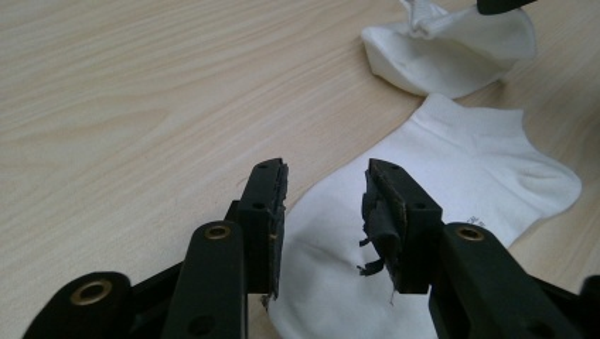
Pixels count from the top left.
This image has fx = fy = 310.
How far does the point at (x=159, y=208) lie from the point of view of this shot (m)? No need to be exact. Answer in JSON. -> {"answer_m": 0.14}
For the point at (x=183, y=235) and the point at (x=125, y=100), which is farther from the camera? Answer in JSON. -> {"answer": "point at (x=125, y=100)"}
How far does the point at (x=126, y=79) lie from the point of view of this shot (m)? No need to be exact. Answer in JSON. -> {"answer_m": 0.17}
